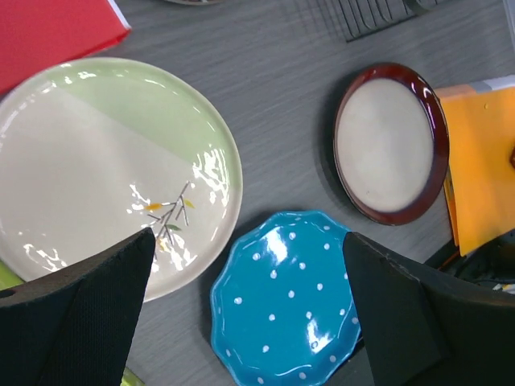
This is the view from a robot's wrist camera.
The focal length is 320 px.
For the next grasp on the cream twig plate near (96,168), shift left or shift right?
Left
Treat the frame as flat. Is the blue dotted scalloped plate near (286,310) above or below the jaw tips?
Below
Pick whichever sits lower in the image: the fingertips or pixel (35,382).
Pixel (35,382)
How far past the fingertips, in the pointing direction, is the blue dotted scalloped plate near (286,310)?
4.1 cm
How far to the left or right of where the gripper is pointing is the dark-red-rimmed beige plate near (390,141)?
17.6 cm right
